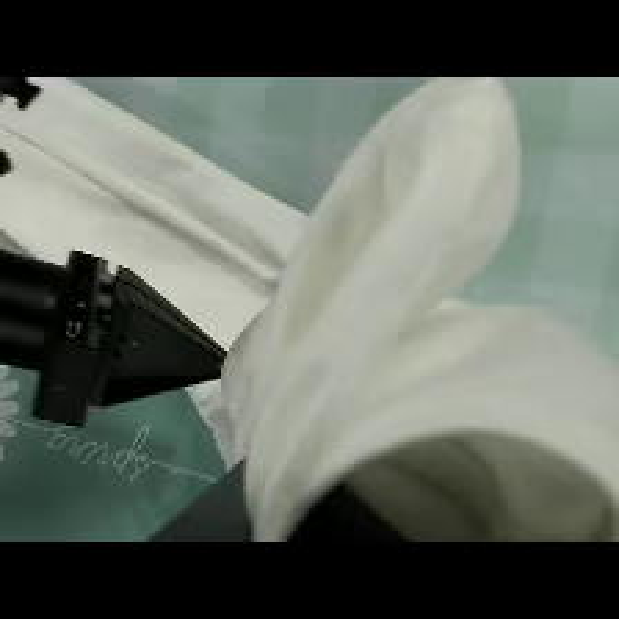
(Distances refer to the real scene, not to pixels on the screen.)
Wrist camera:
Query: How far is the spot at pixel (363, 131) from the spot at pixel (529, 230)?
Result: I get 0.128 meters.
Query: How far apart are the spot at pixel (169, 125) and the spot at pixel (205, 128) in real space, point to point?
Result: It comes to 0.032 meters.
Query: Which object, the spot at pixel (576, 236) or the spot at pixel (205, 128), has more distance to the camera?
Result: The spot at pixel (205, 128) is more distant.
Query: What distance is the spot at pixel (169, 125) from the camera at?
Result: Around 0.488 meters.
